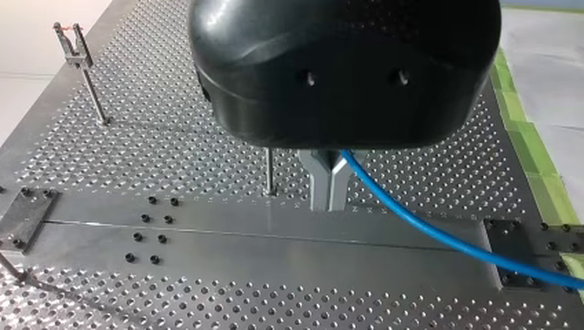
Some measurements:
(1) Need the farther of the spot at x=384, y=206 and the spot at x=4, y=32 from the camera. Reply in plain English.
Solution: The spot at x=4, y=32 is the farther one.
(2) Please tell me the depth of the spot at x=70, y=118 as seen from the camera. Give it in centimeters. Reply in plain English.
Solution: Roughly 68.0 cm from the viewpoint.
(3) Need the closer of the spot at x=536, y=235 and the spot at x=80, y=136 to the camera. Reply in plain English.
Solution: the spot at x=536, y=235
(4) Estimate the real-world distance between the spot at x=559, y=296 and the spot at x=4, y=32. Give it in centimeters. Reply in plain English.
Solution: The distance is about 200.5 cm.
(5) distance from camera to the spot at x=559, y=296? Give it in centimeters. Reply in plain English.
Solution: It's roughly 49.3 cm from the lens.
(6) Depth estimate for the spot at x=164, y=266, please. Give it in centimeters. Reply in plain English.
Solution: 50.8 cm.
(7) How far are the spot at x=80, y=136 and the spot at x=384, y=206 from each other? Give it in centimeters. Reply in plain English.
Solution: It's about 47.5 cm.
